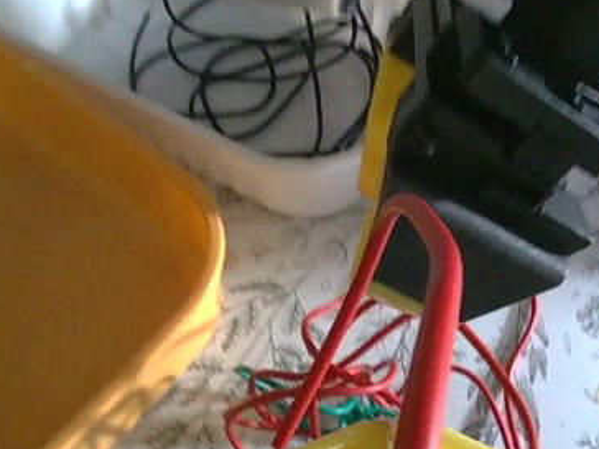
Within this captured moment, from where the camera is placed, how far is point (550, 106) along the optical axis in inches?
5.51

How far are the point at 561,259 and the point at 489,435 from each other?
0.14 m

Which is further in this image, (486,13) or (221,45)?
(221,45)

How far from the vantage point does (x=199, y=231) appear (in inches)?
11.77

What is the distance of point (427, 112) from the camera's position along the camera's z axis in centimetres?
15.2

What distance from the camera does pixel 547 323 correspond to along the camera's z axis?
0.31 m

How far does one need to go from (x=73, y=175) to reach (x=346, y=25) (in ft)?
0.61

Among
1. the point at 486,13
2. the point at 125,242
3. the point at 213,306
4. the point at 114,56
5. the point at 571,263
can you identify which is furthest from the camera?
the point at 114,56

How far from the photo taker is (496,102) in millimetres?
142

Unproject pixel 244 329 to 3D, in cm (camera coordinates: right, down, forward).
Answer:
(-2.6, 5.1, 31.9)

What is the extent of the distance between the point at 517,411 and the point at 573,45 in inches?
7.42

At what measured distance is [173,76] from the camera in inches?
15.84

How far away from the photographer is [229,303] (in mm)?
327

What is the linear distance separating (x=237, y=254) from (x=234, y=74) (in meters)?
0.12

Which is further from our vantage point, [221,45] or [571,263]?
[221,45]

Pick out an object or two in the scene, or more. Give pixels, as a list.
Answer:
- red cable (427, 316)
- black cable (242, 69)

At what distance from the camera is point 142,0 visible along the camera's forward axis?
43.8 cm

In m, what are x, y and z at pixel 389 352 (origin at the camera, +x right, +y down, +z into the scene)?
(0.043, 0.062, 0.306)
